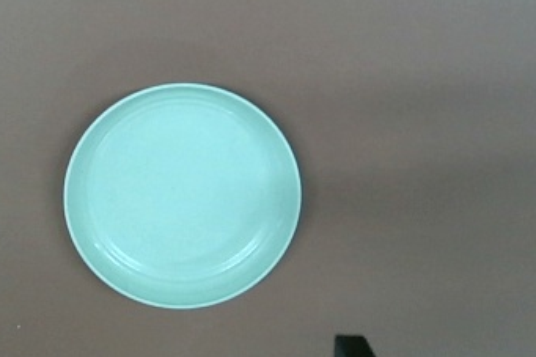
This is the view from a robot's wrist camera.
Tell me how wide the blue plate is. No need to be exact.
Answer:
20 centimeters
